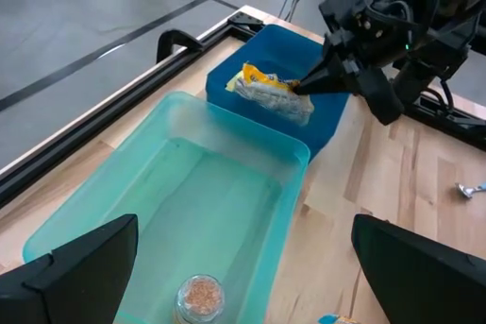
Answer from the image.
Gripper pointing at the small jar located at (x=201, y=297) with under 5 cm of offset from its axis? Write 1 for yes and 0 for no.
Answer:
0
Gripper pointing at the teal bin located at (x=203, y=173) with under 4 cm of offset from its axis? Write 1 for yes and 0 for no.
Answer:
0
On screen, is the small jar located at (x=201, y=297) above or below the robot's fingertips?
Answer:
below
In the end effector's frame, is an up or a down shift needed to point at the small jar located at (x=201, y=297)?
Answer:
down
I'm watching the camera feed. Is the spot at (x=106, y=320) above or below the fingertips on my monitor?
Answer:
below
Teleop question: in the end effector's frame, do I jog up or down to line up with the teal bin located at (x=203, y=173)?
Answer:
down
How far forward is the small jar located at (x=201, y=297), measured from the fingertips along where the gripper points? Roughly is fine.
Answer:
around 0.09 m
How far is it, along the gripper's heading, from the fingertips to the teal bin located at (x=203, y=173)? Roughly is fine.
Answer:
around 0.27 m
